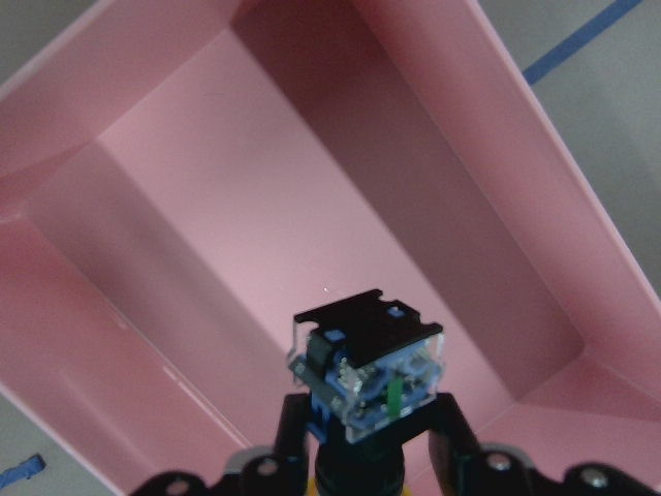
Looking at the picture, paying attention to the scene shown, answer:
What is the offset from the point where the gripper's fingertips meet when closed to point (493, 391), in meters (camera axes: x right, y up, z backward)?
(0.096, -0.037, -0.162)

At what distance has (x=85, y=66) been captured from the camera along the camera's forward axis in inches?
7.49

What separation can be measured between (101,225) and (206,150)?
7.4 cm

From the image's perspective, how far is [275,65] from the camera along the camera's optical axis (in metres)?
0.265

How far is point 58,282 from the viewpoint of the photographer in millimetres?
259

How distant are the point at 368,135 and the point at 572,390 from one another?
0.683 ft

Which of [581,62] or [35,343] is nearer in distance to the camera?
[35,343]

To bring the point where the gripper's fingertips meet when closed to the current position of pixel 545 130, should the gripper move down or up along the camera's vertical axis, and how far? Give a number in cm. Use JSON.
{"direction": "up", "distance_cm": 10.4}

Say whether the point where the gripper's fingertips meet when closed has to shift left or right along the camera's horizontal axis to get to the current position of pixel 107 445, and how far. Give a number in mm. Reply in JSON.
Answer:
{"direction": "left", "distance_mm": 113}

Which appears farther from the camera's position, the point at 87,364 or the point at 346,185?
the point at 346,185

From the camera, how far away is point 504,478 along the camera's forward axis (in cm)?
10.6

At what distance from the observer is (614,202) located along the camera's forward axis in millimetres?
300

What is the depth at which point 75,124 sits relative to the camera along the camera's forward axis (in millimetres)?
233

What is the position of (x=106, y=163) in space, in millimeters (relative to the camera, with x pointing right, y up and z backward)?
(-126, 48, -268)

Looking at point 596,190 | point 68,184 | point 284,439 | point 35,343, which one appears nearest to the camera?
point 284,439

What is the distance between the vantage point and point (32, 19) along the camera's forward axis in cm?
25.0

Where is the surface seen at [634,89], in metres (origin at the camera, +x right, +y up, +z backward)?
(0.180, 0.096, -0.284)

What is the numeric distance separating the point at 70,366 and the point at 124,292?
0.064 meters

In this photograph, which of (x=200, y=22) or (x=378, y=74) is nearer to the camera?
(x=200, y=22)

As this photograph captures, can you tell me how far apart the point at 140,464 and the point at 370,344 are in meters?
0.161

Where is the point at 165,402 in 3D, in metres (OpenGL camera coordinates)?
(-0.094, -0.087, -0.272)

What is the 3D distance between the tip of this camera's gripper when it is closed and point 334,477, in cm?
3.5

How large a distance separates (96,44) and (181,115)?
0.084 meters

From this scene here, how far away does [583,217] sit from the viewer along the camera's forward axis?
20.9cm

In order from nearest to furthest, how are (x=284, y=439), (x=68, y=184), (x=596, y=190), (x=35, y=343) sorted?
(x=284, y=439) → (x=35, y=343) → (x=68, y=184) → (x=596, y=190)

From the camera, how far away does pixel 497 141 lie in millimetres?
230

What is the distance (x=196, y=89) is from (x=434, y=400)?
0.207 m
